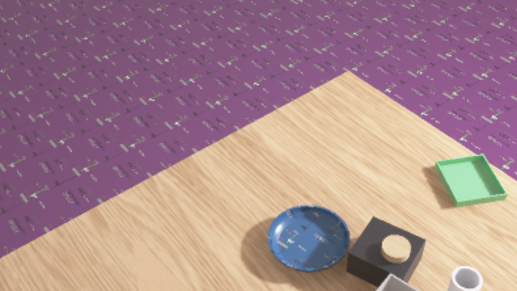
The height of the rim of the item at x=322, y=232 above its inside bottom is 0.013 metres.
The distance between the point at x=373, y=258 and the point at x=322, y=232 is 0.088 metres.
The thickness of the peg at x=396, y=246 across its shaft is 0.031 metres.
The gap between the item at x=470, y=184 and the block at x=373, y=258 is 0.095 metres.
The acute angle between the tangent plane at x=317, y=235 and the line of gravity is 90°.
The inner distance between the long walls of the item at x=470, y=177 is 0.064 metres.
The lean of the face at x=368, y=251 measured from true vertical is 90°.
